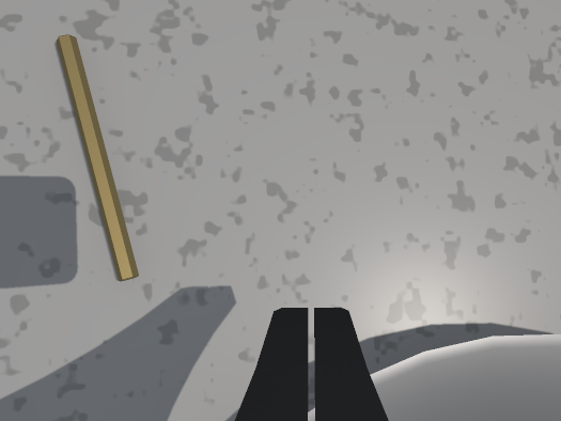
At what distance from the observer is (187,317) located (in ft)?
0.483

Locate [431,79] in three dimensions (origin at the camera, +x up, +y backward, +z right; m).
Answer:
(0.038, -0.163, 0.043)

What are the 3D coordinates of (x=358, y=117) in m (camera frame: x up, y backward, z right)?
(0.026, -0.159, 0.022)

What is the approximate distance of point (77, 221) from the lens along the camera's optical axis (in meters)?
0.147

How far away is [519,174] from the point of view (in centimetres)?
16.3

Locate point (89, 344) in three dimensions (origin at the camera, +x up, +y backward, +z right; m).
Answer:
(-0.032, -0.144, -0.046)

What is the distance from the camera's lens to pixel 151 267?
14.8 cm

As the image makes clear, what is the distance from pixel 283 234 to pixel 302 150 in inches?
0.93

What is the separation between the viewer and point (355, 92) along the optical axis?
16.0 centimetres

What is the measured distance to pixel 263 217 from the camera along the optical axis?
153 millimetres

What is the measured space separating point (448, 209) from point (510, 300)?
31mm

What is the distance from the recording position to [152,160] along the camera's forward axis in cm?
15.1

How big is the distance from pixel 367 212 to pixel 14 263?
8.9cm

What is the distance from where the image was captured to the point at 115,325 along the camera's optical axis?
145 mm

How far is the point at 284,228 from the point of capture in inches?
6.02
